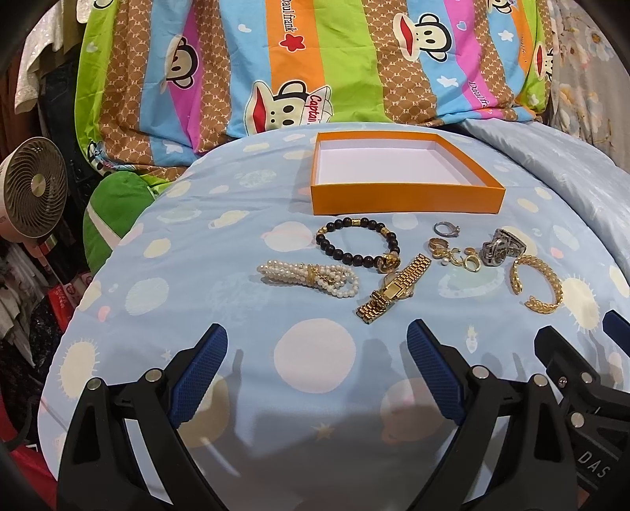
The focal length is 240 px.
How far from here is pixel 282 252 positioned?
197mm

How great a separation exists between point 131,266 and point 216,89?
57.7 cm

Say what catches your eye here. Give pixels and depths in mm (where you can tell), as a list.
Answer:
- orange box (406, 202): 211 mm
- bedsheet (189, 275): 187 mm
- pearl bracelet (308, 277)

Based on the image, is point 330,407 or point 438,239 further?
point 438,239

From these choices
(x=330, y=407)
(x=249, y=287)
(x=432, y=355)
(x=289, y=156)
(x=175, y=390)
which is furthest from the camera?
(x=289, y=156)

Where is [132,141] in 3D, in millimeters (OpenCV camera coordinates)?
(-468, -294, 437)

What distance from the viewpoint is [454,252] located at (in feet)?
0.573

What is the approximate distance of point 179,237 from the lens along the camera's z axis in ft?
0.759

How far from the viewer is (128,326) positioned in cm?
14.9

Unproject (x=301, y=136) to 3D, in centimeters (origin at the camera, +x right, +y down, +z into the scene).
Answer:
(-2.6, -24.1, 44.6)

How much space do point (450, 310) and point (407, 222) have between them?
0.096 m

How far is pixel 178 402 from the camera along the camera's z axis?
6.0 cm

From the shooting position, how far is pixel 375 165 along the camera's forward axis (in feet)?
1.012

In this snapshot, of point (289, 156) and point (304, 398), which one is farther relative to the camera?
point (289, 156)

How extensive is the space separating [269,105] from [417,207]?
45.4 centimetres

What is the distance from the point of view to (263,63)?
43.9 centimetres

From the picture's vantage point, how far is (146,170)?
1.567 feet

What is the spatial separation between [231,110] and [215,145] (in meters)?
0.102
